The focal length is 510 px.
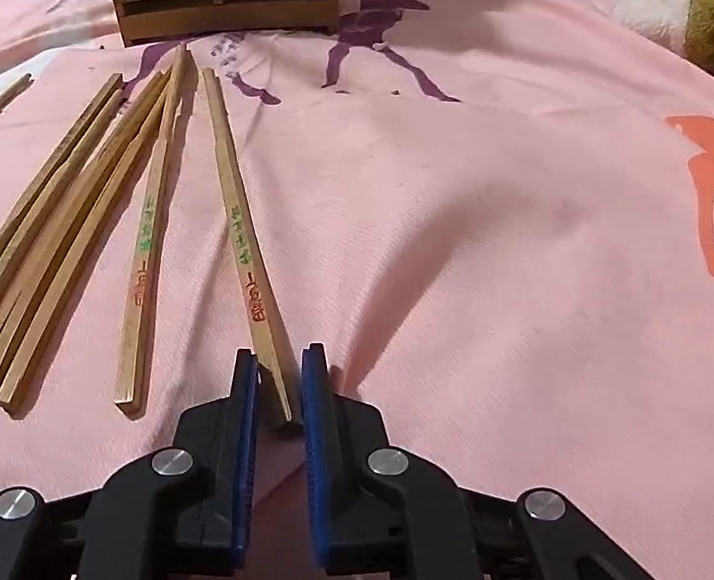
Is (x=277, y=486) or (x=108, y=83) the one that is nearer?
(x=277, y=486)

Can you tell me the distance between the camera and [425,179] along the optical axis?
0.17 metres

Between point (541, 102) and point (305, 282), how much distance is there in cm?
14.8

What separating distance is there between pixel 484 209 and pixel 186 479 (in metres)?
0.13

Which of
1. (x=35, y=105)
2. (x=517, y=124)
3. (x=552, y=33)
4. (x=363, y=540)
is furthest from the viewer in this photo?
(x=552, y=33)

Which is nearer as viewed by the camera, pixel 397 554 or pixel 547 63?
pixel 397 554

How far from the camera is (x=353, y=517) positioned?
0.07 meters

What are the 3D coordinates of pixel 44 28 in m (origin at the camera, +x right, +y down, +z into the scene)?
(-0.240, -0.203, 0.303)

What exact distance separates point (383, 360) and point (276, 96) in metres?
0.15

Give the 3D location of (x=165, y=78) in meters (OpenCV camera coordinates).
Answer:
(-0.098, -0.110, 0.235)

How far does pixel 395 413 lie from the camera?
0.12 meters

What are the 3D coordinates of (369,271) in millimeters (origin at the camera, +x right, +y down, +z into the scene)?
(4, -5, 145)

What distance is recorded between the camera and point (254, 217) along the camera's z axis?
6.51 inches

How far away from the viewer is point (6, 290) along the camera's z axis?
14.5 centimetres

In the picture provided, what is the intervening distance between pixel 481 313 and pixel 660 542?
0.266ft

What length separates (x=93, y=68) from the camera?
0.25 metres

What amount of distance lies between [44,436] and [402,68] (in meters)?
0.22

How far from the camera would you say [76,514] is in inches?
2.64

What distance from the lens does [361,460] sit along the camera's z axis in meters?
0.08

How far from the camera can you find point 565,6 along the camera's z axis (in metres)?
0.28

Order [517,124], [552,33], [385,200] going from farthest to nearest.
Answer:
1. [552,33]
2. [517,124]
3. [385,200]

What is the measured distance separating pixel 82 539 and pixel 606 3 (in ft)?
1.47

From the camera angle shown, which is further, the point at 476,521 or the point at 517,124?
the point at 517,124
